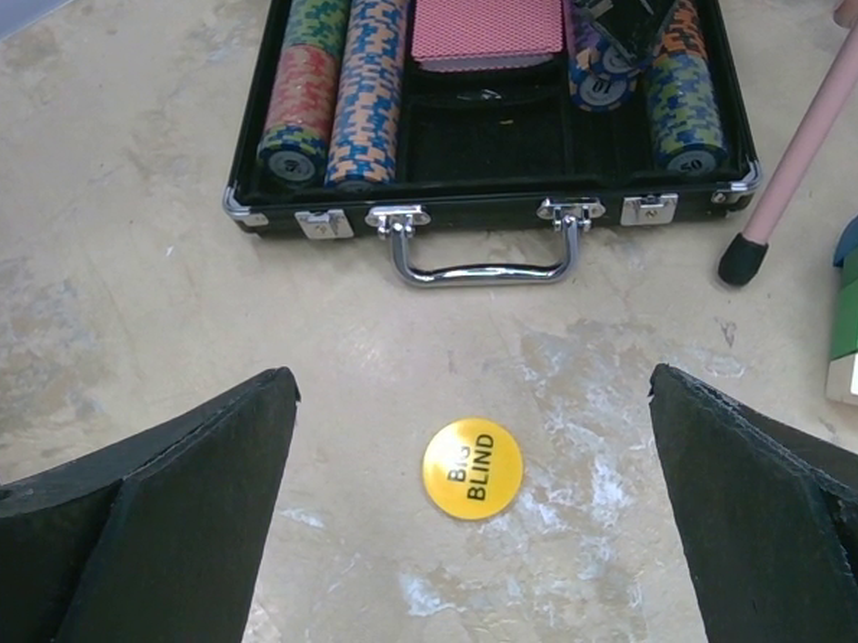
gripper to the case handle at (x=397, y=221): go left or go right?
Left
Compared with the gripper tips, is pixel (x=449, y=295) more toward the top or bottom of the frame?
Top
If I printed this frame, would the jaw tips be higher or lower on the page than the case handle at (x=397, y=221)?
Lower
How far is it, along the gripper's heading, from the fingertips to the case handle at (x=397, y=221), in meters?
0.187 meters
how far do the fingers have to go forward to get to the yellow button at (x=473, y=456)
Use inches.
3.0 inches
